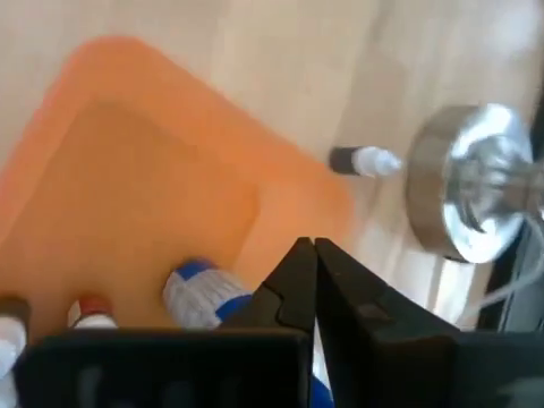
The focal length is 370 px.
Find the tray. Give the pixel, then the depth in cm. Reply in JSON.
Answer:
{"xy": [110, 147], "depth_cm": 17.8}

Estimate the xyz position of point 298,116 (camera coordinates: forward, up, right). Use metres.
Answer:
(0.232, 0.055, 0.017)

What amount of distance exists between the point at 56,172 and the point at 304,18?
165 mm

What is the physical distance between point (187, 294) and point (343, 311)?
120mm

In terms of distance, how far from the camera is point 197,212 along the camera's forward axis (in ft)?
0.671

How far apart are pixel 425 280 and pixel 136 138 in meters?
0.264

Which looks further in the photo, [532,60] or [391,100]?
[532,60]

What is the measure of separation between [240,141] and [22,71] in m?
0.106

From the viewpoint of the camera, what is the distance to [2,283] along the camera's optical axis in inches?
6.36

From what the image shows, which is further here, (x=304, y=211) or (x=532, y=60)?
(x=532, y=60)

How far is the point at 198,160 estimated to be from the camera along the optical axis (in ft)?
0.661

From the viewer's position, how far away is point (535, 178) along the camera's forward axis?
0.252 meters

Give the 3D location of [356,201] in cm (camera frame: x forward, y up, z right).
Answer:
(26.6, 0.2, 6.1)

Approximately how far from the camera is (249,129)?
0.707 ft

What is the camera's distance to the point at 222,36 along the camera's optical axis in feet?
0.658

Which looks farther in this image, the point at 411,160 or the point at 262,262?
the point at 411,160

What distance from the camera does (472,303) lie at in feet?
1.176

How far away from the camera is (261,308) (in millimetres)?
66
